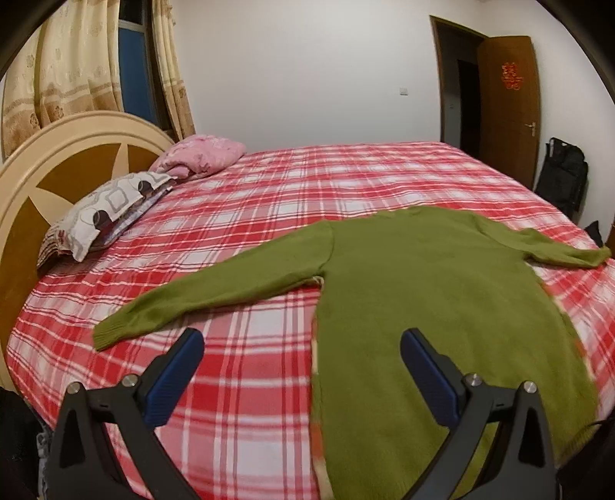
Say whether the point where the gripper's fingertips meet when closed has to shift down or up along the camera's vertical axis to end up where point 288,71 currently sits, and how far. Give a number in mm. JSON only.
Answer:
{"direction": "up", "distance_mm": 1678}

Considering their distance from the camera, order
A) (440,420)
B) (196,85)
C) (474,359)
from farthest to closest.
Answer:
(196,85)
(474,359)
(440,420)

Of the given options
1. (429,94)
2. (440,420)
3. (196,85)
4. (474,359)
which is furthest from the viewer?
(429,94)

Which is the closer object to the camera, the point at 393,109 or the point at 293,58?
the point at 293,58

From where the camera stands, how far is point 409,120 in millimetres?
1846

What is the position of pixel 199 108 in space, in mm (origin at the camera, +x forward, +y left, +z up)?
(1577, 871, 1321)

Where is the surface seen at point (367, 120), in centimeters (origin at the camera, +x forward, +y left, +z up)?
(184.8, -61.9, 131.3)

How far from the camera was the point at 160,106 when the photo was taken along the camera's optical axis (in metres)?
1.212

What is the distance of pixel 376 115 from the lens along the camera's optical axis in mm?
1825

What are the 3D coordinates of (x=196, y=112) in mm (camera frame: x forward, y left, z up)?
(1589, 902, 1287)

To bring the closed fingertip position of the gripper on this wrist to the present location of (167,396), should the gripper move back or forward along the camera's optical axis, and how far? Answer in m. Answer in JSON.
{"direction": "back", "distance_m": 0.060}

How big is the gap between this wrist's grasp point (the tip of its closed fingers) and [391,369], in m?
0.148

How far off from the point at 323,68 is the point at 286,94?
17.22 inches

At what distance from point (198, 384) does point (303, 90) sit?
2.180 meters

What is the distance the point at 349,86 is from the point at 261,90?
791 millimetres

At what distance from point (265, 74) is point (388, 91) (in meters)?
1.152

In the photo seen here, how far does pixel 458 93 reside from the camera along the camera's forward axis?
261.3 cm

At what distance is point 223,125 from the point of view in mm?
1706

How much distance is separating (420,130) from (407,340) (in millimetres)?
2537

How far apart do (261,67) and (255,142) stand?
72.0 cm

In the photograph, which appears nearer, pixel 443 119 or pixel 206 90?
pixel 206 90

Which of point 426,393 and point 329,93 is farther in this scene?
point 329,93

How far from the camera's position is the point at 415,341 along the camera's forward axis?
0.094m

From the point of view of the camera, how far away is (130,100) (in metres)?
0.935

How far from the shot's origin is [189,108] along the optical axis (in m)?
1.529

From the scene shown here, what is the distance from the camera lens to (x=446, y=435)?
0.458 ft

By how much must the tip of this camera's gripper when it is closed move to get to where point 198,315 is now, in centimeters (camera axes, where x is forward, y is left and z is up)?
(17.7, 14.6, -4.2)
